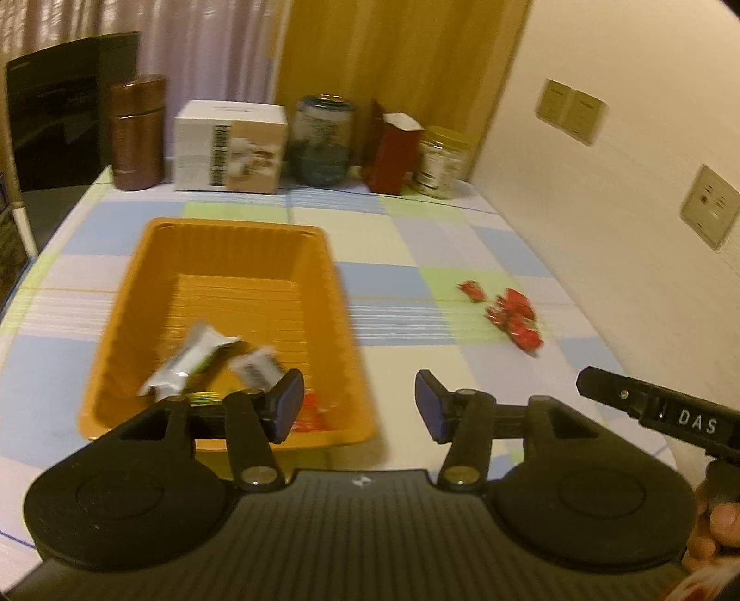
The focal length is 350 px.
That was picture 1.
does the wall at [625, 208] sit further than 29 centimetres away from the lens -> Yes.
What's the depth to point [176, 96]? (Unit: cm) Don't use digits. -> One hundred eighteen centimetres.
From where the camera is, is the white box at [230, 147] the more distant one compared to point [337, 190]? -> No.
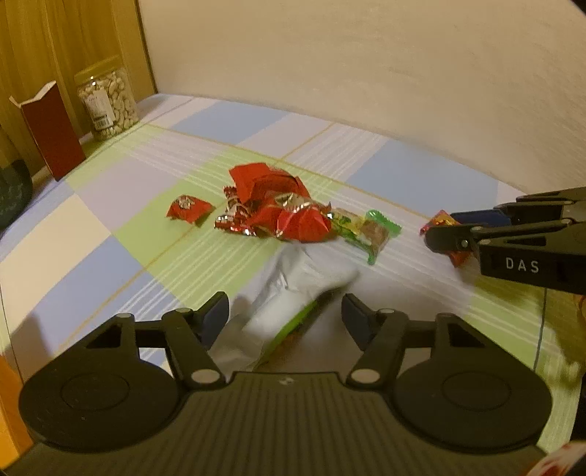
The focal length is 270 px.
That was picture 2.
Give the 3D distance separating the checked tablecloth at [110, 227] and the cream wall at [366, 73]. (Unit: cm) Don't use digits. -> Thirty-four centimetres.
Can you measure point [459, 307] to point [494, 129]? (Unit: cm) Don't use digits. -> Twenty-one centimetres.
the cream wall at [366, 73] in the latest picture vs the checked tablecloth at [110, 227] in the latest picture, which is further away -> The cream wall.
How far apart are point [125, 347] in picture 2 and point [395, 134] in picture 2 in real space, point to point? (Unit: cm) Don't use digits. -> Thirty-five centimetres.
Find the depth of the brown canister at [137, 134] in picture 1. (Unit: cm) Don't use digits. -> Forty-four centimetres.
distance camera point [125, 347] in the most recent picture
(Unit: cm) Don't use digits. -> Seven centimetres.
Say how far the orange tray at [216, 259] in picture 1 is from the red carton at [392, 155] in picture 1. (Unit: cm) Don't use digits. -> Thirty-nine centimetres.
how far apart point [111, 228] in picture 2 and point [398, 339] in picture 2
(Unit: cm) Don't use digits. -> Twenty-seven centimetres.
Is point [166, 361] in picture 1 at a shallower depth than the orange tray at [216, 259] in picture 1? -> Yes.
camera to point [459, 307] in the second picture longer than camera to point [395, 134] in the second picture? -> No.
